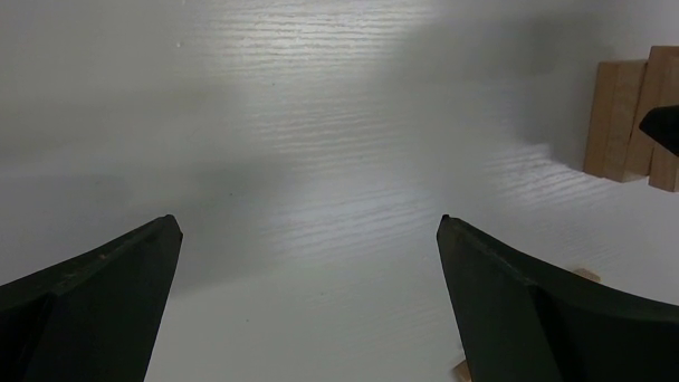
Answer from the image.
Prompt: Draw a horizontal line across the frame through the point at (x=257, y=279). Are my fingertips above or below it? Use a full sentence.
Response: In the frame, the fingertips are above the point at (x=257, y=279).

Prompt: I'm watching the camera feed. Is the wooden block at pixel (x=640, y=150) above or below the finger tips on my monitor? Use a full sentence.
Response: In the image, the wooden block at pixel (x=640, y=150) is above the finger tips.

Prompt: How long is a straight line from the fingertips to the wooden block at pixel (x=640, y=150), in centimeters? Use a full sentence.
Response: The gap between the jaw tips and the wooden block at pixel (x=640, y=150) is about 22.8 cm.

